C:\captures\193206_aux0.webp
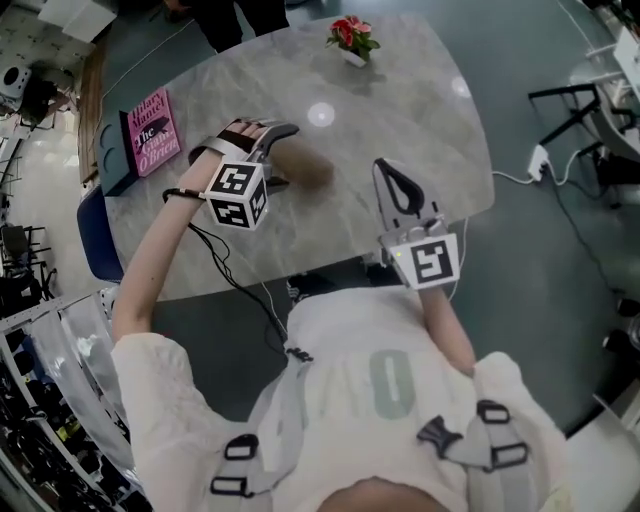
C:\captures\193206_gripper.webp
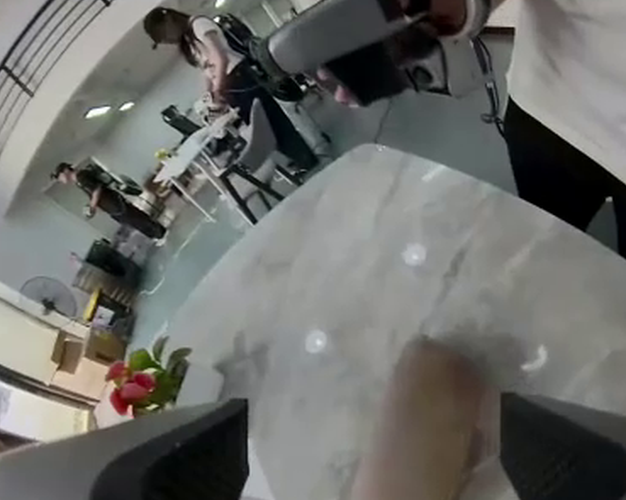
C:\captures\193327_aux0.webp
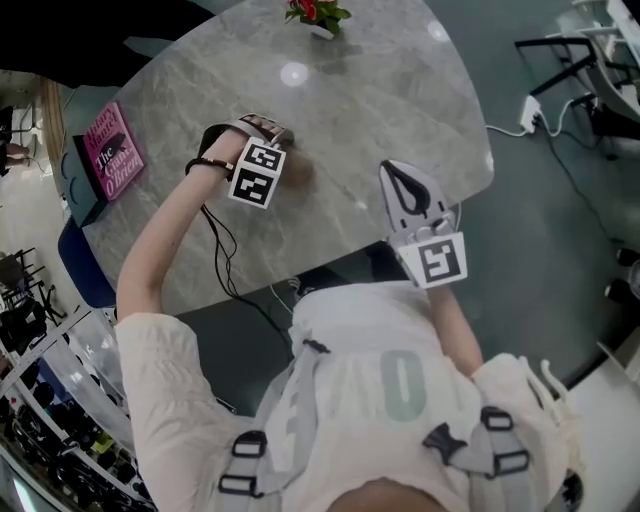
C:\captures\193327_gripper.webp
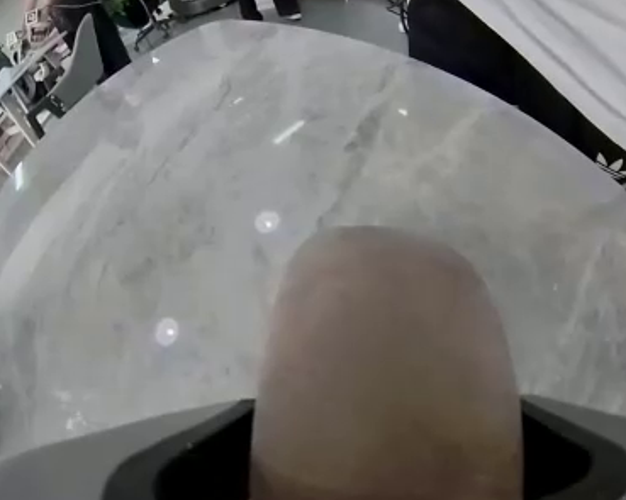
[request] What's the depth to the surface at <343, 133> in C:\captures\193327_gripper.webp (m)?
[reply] 0.157 metres.
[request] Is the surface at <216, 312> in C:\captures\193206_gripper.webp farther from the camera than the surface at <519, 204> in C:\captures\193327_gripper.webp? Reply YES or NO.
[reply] YES.
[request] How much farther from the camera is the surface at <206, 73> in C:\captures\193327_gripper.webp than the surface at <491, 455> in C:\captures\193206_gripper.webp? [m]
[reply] 0.094 metres.
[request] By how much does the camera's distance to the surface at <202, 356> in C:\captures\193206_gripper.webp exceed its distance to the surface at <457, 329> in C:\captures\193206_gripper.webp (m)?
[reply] 0.211 metres.
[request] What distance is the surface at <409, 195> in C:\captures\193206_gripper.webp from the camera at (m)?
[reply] 0.331 metres.
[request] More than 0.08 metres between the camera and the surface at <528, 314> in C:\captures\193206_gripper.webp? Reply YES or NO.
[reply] YES.
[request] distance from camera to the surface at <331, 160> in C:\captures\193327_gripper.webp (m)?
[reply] 0.148 metres.
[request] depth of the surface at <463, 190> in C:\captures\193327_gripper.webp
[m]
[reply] 0.127 metres.
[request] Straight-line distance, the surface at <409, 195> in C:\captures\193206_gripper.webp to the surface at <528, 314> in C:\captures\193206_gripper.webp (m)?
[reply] 0.217 metres.
